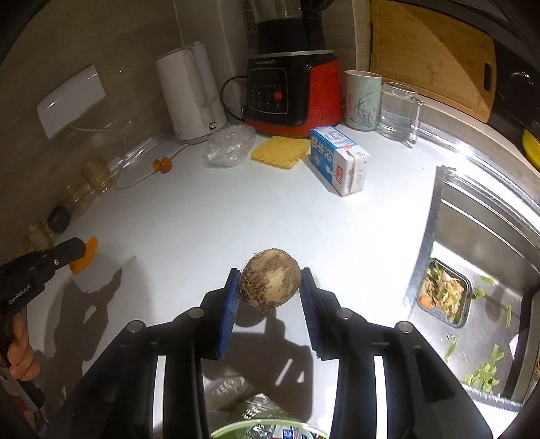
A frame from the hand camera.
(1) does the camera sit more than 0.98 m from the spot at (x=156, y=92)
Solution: No.
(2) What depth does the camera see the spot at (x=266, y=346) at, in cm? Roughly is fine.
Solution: About 17 cm.
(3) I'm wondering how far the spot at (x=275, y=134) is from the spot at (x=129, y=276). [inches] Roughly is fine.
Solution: roughly 16 in
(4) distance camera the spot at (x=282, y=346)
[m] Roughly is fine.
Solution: That's 0.17 m.
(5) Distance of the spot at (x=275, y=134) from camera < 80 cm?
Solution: Yes.
